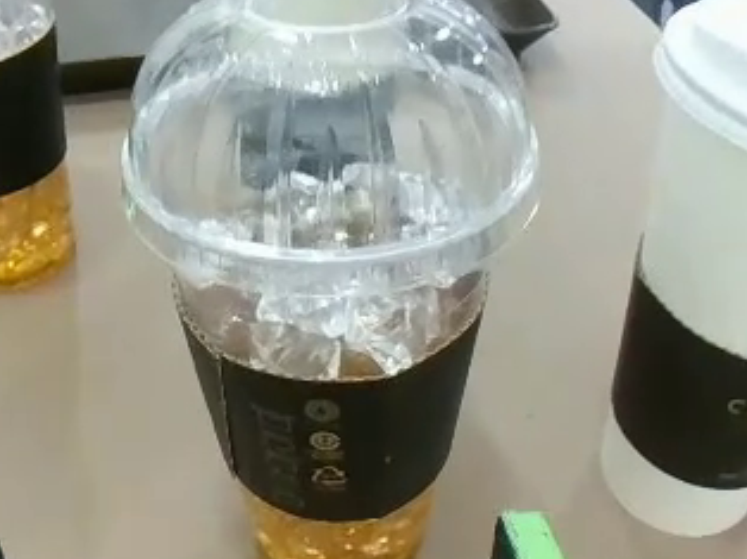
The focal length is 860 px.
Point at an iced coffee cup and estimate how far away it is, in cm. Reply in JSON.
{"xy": [331, 143], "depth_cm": 15.5}
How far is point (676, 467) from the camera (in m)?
0.250
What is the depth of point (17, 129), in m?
0.318
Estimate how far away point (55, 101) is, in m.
0.335
